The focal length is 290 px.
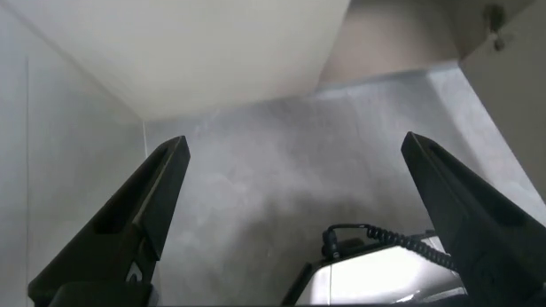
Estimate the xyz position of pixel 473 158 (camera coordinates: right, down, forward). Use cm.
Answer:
(55.0, 1.3, 77.1)

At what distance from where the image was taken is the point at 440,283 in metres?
0.456

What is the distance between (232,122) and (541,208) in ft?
2.791

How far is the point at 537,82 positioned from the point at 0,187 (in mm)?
851

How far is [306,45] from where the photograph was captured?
1.585 feet

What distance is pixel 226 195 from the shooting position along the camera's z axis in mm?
729

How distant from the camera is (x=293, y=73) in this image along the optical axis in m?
0.572

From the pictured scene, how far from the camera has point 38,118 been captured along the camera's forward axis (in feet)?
1.115

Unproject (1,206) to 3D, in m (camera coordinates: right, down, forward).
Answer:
(-0.266, 0.052, 0.279)

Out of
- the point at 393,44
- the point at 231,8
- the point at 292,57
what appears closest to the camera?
the point at 231,8

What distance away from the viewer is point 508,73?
59.8 cm

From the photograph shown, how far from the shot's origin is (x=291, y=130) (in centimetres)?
76.9

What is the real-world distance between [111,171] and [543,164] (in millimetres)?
877

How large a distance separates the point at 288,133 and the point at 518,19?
20.88 inches

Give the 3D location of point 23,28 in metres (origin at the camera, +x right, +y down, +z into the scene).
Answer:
(-0.283, -0.141, 0.326)

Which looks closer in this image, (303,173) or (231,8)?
(231,8)

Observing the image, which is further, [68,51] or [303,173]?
[303,173]

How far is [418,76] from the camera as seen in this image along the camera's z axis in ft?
2.695

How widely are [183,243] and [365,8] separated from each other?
0.736 metres

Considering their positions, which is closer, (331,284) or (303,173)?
(331,284)

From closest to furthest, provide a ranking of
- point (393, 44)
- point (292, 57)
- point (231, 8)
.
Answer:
point (231, 8) → point (292, 57) → point (393, 44)

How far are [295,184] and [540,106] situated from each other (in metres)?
0.537

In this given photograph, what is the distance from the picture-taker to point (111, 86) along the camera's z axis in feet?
1.598
